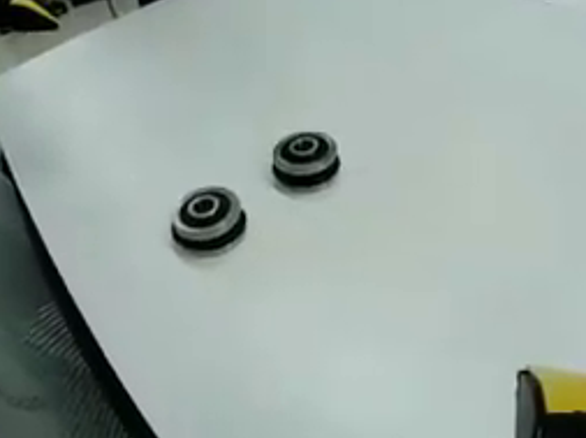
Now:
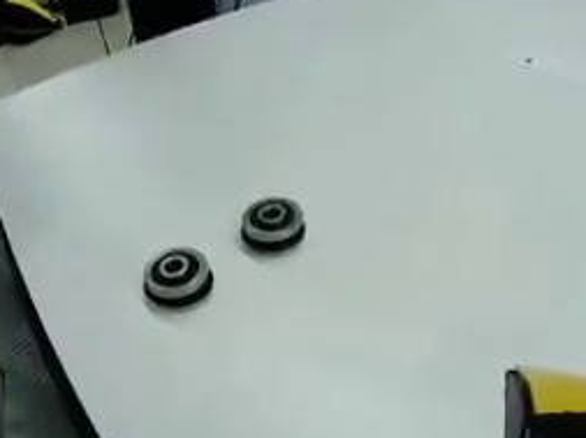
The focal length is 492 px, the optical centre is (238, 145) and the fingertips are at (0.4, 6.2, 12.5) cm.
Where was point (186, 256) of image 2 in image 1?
[216, 195]
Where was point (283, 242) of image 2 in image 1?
[317, 175]
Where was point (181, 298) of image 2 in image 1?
[211, 239]
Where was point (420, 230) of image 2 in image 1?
[457, 160]
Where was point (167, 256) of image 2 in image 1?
[196, 196]
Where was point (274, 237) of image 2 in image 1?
[307, 170]
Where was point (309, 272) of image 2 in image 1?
[343, 208]
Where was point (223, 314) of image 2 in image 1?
[255, 256]
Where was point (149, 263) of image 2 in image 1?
[176, 204]
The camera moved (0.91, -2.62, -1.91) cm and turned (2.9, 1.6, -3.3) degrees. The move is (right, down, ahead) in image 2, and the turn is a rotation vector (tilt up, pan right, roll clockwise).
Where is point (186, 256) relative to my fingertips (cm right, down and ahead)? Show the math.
Match in image 1: (216, 195)
Lens distortion: small
With the camera's turn undone = (216, 195) rotated by (-2.9, -1.6, 3.3) degrees = (198, 219)
Parallax in y = 219 - 256 = -37 px
Pixels from centre = 219 - 145 = 74 px
Depth = (focal length · move down - pixels from centre · move ahead) / parallax = (492 · (-2.62) - 74 · (-1.91)) / (-37) = (-1289.04 - (-141.34)) / (-37) = -1147.7 / (-37) = 31.0 cm
Right of the camera = (x - centre x) · depth / focal length = (186 - 238) · 31.0 / 492 = -3.3 cm
Down from the camera = (y - centre y) · depth / focal length = (256 - 145) · 31.0 / 492 = 7.0 cm
From the fingertips = (right, down, depth) - fingertips = (-3.3, 7.0, 31.0) - (0.4, 6.2, 12.5) = (-3.7, 0.8, 18.5) cm
If I closed now, would that point be between the fingertips? no
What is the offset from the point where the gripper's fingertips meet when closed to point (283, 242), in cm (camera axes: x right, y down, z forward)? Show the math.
Match in image 1: (317, 175)
Lens distortion: small
With the camera's turn undone = (317, 175) rotated by (-2.9, -1.6, 3.3) degrees = (301, 204)
Parallax in y = 204 - 242 = -38 px
Pixels from centre = 204 - 145 = 59 px
Depth = (focal length · move down - pixels from centre · move ahead) / parallax = (492 · (-2.62) - 59 · (-1.91)) / (-38) = (-1289.04 - (-112.69)) / (-38) = -1176.35 / (-38) = 31.0 cm
Right of the camera = (x - centre x) · depth / focal length = (283 - 238) · 31.0 / 492 = 2.8 cm
Down from the camera = (y - centre y) · depth / focal length = (242 - 145) · 31.0 / 492 = 6.1 cm
From the fingertips = (right, down, depth) - fingertips = (2.8, 6.1, 31.0) - (0.4, 6.2, 12.5) = (2.4, -0.1, 18.5) cm
If I closed now, would that point be between the fingertips? no
